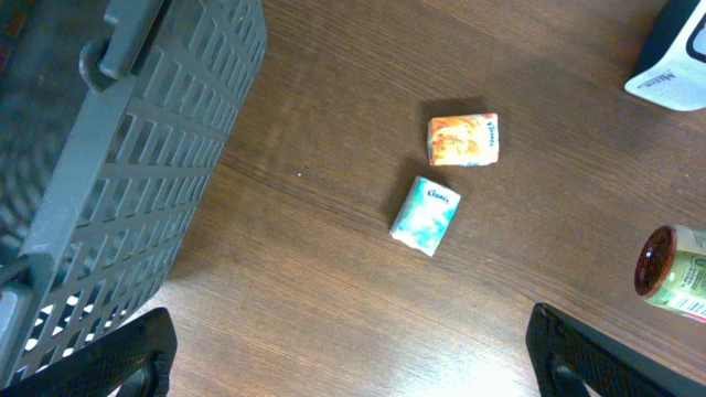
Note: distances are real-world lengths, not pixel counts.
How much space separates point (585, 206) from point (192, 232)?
469mm

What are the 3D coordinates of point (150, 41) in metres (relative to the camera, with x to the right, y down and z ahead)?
(-0.096, -0.075, 0.167)

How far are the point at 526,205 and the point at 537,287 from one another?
0.100 metres

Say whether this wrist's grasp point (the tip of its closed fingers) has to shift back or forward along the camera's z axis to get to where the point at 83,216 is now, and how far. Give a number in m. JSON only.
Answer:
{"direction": "forward", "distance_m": 0.087}

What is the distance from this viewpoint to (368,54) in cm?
41.6

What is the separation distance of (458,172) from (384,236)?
0.115 m

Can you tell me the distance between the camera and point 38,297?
0.174m

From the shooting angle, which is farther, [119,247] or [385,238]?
[385,238]

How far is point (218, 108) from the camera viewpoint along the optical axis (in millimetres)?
325

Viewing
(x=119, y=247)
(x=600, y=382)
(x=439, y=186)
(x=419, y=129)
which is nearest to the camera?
(x=600, y=382)

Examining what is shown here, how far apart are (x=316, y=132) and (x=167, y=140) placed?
196mm

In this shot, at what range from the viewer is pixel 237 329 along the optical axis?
0.422 metres

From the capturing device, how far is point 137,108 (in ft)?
0.618

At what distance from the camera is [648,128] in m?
0.428

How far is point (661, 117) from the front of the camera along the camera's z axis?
0.428 meters

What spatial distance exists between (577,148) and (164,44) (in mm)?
439

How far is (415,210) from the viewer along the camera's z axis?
0.392 meters

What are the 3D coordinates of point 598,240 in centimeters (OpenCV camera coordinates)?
(29.6, 5.0, 43.1)

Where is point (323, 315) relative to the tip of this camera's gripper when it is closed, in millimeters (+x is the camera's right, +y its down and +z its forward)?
(-35, 104, 329)

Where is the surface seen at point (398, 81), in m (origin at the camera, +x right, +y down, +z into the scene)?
(0.052, -0.139, 0.418)

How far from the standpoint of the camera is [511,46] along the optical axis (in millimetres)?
421

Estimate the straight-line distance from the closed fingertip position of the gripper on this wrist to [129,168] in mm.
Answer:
181

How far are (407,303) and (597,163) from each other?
28.4 centimetres

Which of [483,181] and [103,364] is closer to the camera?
[103,364]

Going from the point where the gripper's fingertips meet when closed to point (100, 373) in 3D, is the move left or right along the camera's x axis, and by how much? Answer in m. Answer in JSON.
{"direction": "left", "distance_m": 0.049}

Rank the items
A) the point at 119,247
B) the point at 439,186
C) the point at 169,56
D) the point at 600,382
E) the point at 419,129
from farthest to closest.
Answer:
the point at 419,129 > the point at 439,186 > the point at 119,247 > the point at 169,56 > the point at 600,382

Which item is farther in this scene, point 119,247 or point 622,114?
point 622,114
